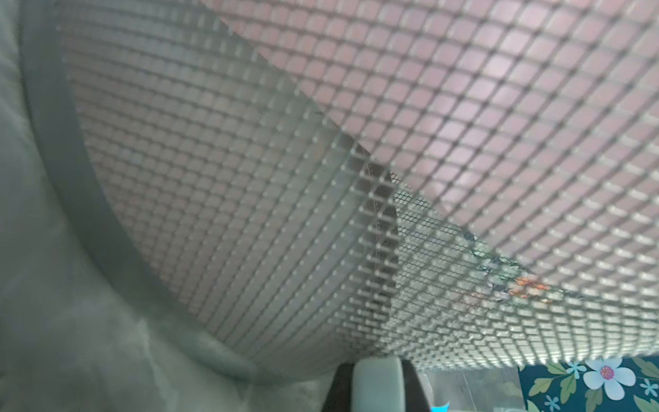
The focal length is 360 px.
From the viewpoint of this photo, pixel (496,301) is 7.2 cm away.
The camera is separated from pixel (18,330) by 8.9 cm.
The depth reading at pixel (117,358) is 10.3 cm.
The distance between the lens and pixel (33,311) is 9.2 cm.
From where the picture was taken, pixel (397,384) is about 7.9 cm away.
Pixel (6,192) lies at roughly 9.2 cm from the camera.
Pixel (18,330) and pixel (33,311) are 0.4 cm apart.
